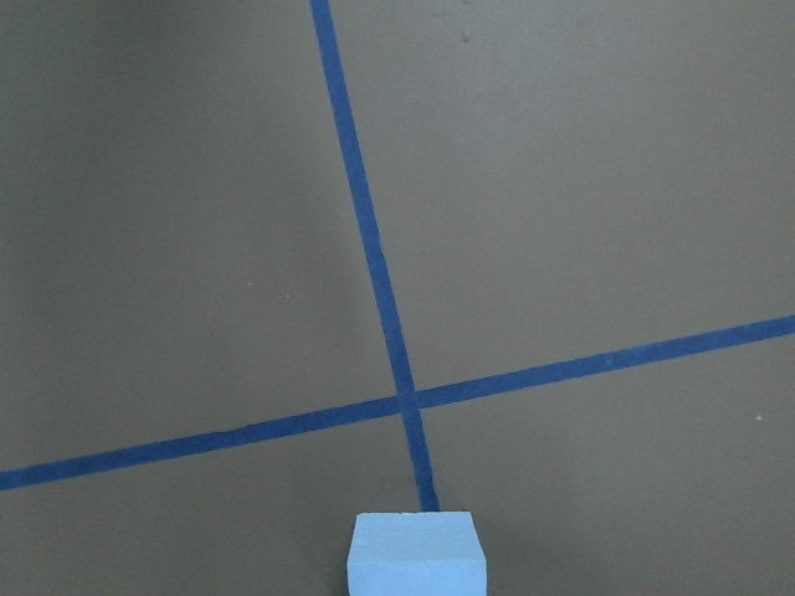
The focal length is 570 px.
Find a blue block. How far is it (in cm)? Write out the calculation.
Location: (404, 553)
Opposite edges: (349, 553), (483, 553)
Apparent size = 483 - 349 = 134 px
Actual size ≈ 5.8 cm
Depth = focal length · actual size / apparent size = 570 · 5.8 / 134 = 24.7 cm
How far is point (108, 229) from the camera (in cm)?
30.8
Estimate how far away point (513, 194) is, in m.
0.31
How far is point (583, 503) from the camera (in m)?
0.30
